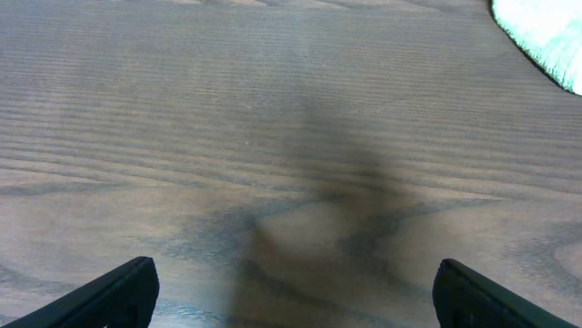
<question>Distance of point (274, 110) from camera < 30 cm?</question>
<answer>Yes</answer>
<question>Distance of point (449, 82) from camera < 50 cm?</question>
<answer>Yes</answer>
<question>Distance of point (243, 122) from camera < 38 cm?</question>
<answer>Yes</answer>
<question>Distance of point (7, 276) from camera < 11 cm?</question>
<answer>No</answer>
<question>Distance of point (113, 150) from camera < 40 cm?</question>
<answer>Yes</answer>
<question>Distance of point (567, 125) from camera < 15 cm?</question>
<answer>No</answer>
